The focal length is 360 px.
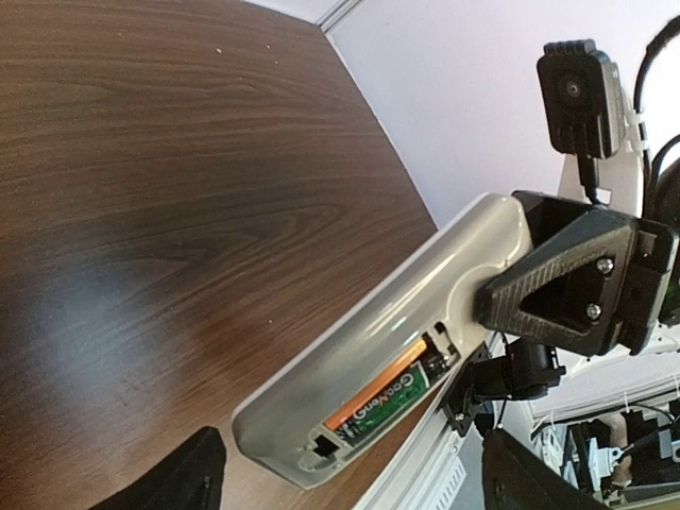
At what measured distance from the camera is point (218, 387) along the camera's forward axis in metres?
0.251

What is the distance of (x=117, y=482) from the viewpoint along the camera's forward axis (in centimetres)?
16.8

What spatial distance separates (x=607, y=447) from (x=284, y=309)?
1.324 meters

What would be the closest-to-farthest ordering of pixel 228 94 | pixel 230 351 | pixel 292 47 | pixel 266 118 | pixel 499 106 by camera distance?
pixel 230 351 → pixel 228 94 → pixel 266 118 → pixel 292 47 → pixel 499 106

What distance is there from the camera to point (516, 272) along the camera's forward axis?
11.4 cm

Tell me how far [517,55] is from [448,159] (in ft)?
0.815

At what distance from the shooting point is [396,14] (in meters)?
0.626

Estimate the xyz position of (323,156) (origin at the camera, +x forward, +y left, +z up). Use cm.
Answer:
(46.8, 3.5, 14.7)

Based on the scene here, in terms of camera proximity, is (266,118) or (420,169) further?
(420,169)

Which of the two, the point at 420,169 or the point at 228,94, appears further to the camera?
the point at 420,169

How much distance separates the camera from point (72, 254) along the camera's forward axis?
0.203 meters

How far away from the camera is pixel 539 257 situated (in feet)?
0.382

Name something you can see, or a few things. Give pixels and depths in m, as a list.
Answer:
- green label (404, 394): 0.113 m
- orange battery (374, 390): 0.108 m
- remote (372, 320): 0.106 m

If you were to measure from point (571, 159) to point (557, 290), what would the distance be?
7.3 cm

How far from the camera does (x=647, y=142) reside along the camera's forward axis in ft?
0.403

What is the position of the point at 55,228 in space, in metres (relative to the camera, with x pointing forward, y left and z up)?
(0.197, 0.211, 0.026)

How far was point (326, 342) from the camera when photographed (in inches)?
4.21

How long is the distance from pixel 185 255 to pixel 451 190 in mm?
540
